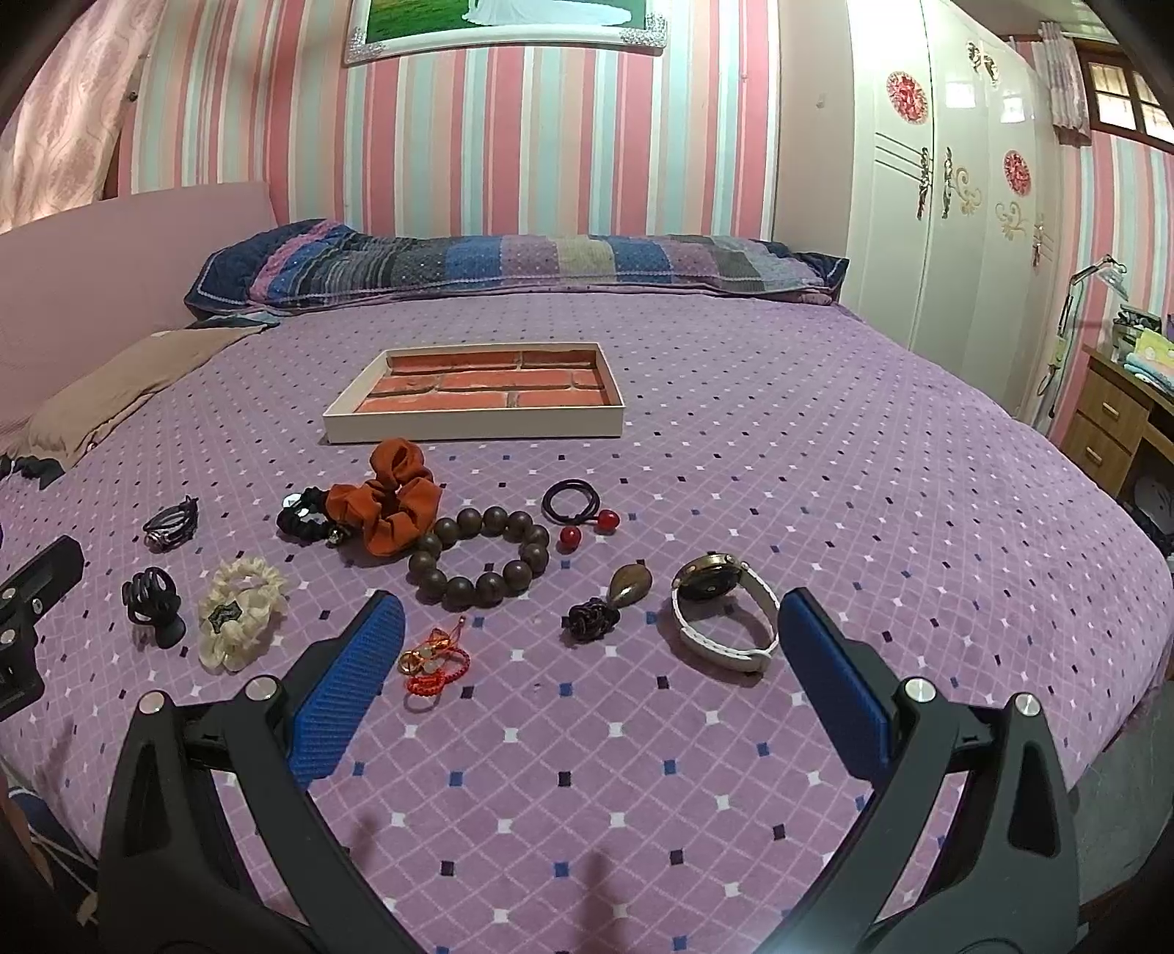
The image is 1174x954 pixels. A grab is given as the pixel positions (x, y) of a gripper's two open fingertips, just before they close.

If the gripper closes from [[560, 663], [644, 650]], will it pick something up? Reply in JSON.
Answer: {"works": false, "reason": "misses"}

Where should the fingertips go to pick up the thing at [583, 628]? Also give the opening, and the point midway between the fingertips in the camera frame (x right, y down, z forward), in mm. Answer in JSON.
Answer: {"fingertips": [[572, 601], [613, 641]], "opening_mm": 38, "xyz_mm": [4, 92, 260]}

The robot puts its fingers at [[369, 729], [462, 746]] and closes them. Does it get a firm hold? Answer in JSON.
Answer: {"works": false, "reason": "misses"}

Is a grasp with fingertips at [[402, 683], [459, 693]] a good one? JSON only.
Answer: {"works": true}

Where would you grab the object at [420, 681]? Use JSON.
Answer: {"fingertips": [[400, 676], [466, 694]]}

